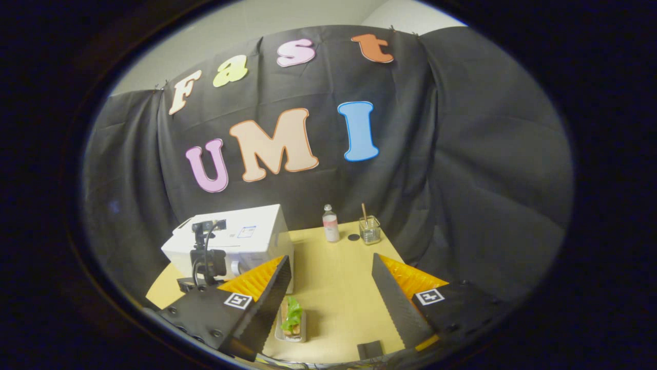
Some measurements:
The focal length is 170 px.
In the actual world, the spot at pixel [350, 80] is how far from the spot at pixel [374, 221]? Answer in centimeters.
~69.8cm
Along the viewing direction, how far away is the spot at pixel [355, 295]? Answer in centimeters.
~40.0cm
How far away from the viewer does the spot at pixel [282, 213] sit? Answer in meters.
~0.602m
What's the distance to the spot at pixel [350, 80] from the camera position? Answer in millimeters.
~555mm
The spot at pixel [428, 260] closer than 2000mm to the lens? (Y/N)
Y
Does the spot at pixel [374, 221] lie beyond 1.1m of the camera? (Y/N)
N
